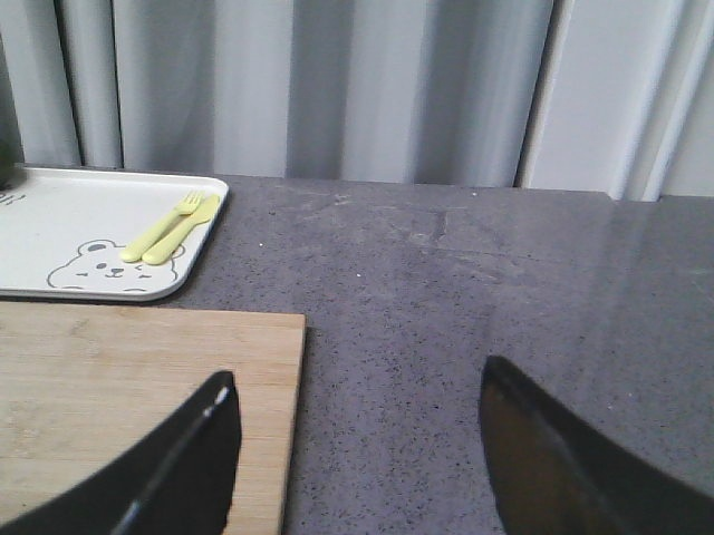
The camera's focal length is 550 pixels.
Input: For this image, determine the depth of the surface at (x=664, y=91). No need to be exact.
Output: About 68 cm.
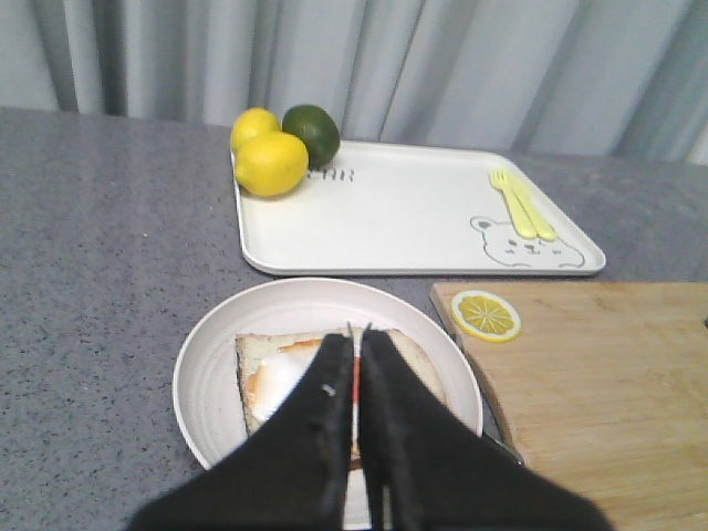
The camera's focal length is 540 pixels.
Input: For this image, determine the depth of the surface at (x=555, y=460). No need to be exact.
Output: About 35 cm.
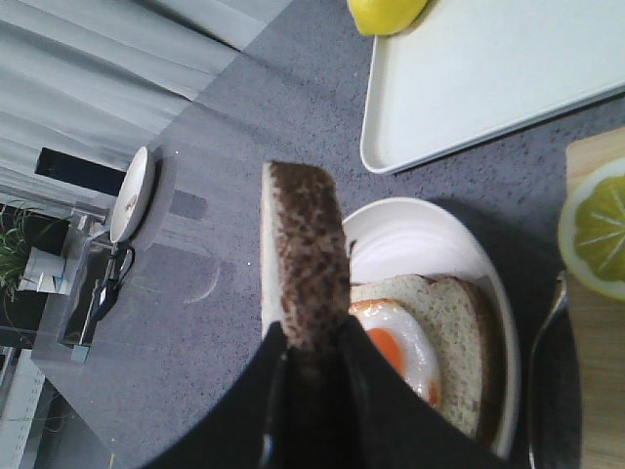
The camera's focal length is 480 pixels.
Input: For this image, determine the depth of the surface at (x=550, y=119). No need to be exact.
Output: About 26 cm.
